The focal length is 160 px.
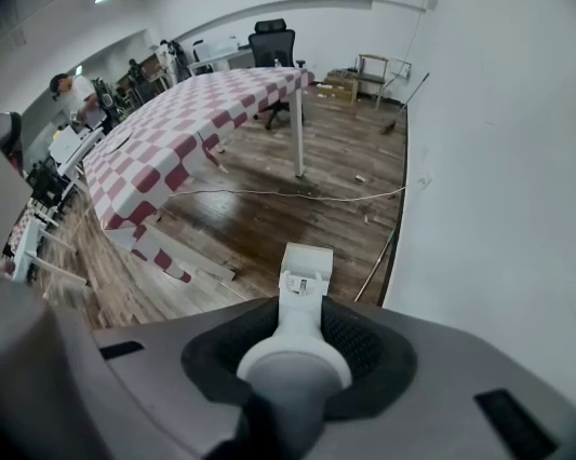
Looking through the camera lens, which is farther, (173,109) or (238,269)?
(238,269)

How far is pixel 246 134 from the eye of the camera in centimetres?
162.1

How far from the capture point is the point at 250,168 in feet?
4.432

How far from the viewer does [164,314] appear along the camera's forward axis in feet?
2.899

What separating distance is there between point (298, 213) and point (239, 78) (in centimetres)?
85.6

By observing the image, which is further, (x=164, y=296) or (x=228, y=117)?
(x=164, y=296)

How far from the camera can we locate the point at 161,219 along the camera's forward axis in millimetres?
1227

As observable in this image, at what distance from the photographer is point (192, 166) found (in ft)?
1.352

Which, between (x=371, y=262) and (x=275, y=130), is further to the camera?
(x=275, y=130)

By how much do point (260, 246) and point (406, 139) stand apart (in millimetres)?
1751

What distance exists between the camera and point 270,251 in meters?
1.003

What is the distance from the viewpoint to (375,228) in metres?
0.979

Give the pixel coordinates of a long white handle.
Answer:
[300, 311]

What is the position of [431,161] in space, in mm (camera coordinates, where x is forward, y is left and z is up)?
(658, -787, 371)

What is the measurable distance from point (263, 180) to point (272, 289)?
2.698 feet

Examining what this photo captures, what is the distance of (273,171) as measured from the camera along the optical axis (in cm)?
130.3

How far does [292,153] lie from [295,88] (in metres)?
0.777

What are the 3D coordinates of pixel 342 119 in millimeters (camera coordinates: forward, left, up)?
(1602, -617, 1297)
